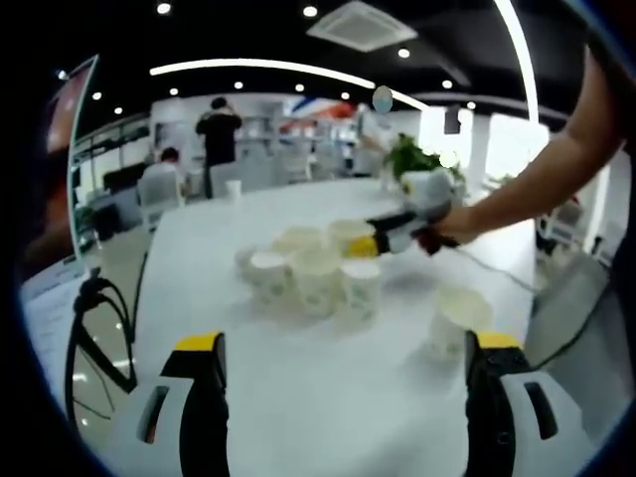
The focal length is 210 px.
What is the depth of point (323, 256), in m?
0.294
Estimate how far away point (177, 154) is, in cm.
206.4
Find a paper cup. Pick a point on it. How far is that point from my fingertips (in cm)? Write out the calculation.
Where the fingertips would meet: pixel (333, 326), depth: about 12.4 cm
Paper cup: pixel (361, 273), depth: about 26.4 cm
Forward = object depth - fingertip depth = 26.4 - 12.4 = 14.0 cm
Right of the fingertips: about 3.2 cm
Down from the fingertips: about -1.4 cm
Straight-line distance = sqrt(forward^2 + right^2 + down^2) = sqrt(14.0^2 + 3.2^2 + (-1.4)^2) = 14.4 cm
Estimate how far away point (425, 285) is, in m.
0.369
